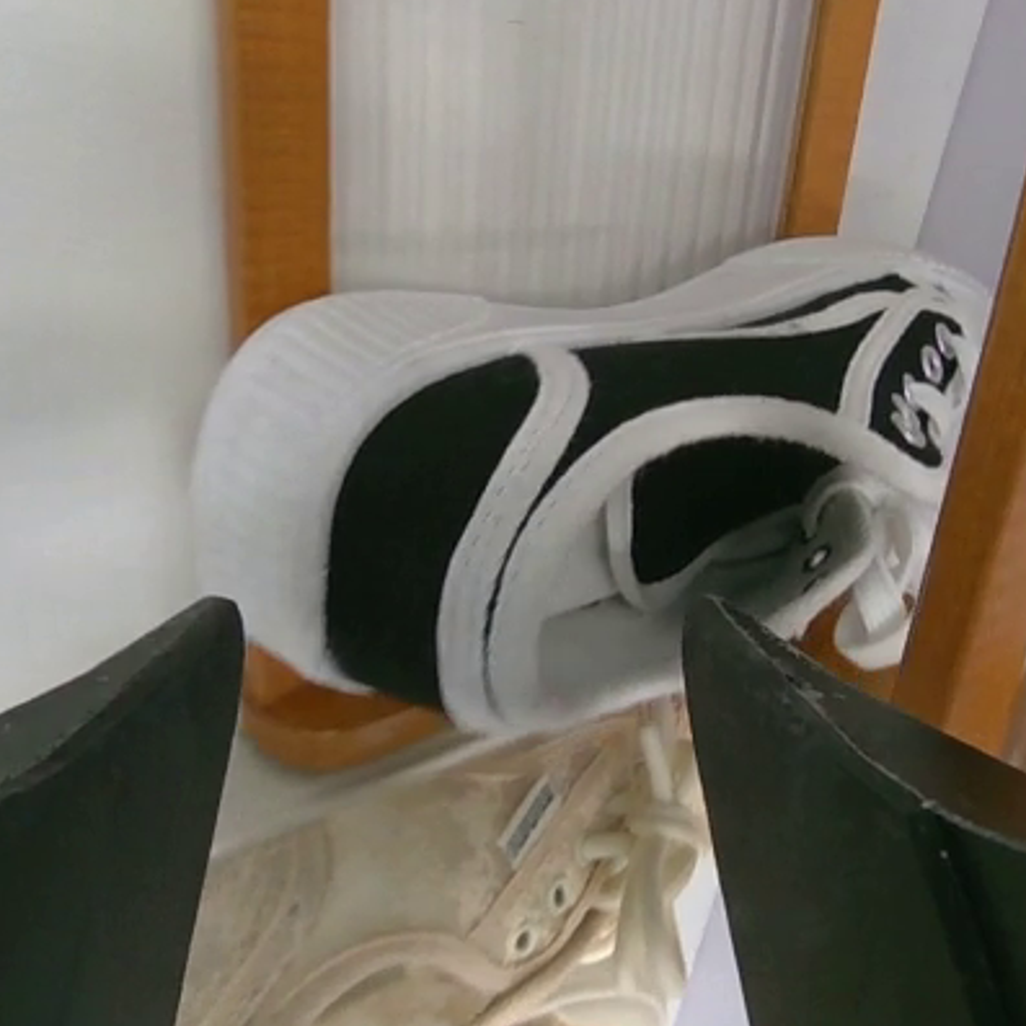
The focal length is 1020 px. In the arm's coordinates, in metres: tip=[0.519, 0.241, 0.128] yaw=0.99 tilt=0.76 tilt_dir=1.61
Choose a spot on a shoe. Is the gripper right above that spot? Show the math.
Shoe: at (466, 502)
Spot straight below the gripper: (409, 583)
Gap right in the image ≈ 0.010 m
Gap up in the image ≈ 0.012 m
Image right, in the arm's axes = (cos(yaw), sin(yaw)) = (cos(0.99), sin(0.99)) = (0.549, 0.836)
Image up, in the arm's axes = (-sin(yaw), cos(yaw)) = (-0.836, 0.549)
Move = gap right × image right + gap up × image up = 0.010 × (0.549, 0.836) + 0.012 × (-0.836, 0.549) = (-0.005, 0.015) m
Goal = tip + move = (0.519, 0.241) + (-0.005, 0.015) = (0.514, 0.256) m
Length of the move = √((-0.005)² + 0.015²) = 0.016 m
Lined up (within 0.02 m)? 0.016 < 0.02, so yes
